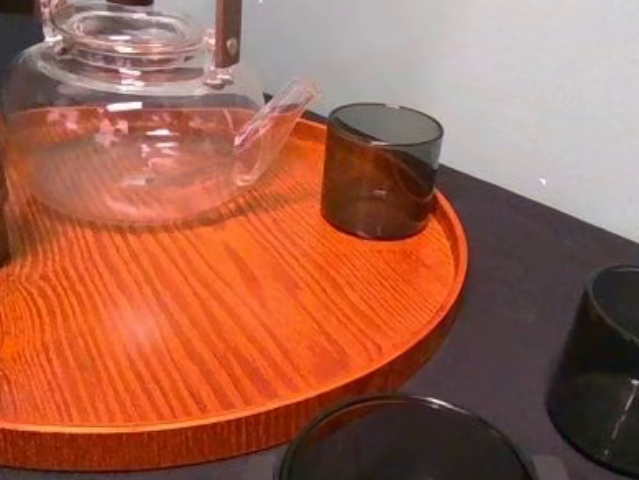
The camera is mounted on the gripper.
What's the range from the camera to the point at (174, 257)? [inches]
13.4 inches
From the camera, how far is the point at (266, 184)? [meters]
0.425 meters
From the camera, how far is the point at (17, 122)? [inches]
13.7 inches
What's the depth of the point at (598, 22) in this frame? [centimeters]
39.7 centimeters
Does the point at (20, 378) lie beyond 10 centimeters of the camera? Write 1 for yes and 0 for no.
1
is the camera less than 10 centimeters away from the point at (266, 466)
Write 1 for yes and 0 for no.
0
